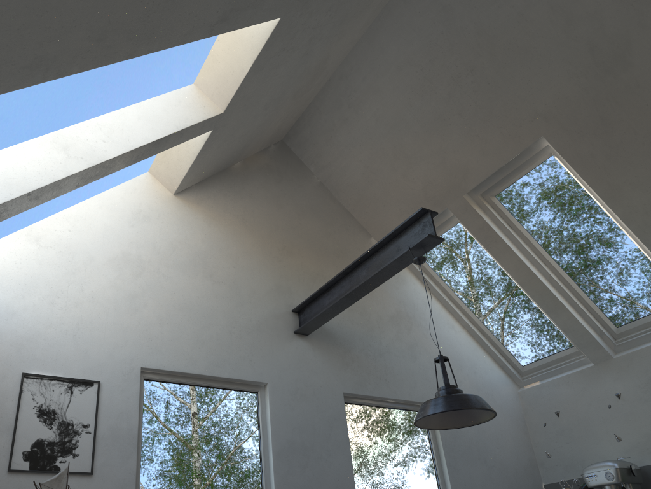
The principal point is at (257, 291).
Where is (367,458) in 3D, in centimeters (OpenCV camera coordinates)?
(86, 132, 442)

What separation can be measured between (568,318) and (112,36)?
170 inches

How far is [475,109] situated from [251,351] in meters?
2.56

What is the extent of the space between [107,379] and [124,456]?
1.67 feet

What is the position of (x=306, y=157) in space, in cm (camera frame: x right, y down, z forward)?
(50, -132, 548)

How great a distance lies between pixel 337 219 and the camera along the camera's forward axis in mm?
5397

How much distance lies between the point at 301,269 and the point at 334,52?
1774 mm

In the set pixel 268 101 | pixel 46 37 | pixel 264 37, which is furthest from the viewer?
pixel 268 101

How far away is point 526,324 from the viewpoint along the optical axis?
17.3 ft

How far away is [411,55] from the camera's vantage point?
14.4ft

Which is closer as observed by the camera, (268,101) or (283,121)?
(268,101)

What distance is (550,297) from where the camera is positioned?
480 centimetres

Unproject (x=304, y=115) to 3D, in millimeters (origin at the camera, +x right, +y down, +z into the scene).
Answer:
(464, -1659, 5236)

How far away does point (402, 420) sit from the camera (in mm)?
4763

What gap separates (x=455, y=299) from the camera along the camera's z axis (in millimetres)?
5540

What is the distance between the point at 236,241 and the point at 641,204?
3026 millimetres

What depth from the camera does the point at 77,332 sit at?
3.67 meters

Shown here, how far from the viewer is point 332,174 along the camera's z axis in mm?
5413

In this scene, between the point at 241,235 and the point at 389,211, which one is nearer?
the point at 241,235

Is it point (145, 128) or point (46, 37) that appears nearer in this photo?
point (46, 37)

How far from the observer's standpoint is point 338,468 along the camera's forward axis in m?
4.16

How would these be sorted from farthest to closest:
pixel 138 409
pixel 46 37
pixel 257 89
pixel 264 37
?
pixel 257 89 > pixel 138 409 > pixel 264 37 > pixel 46 37

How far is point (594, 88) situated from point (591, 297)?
1.81m
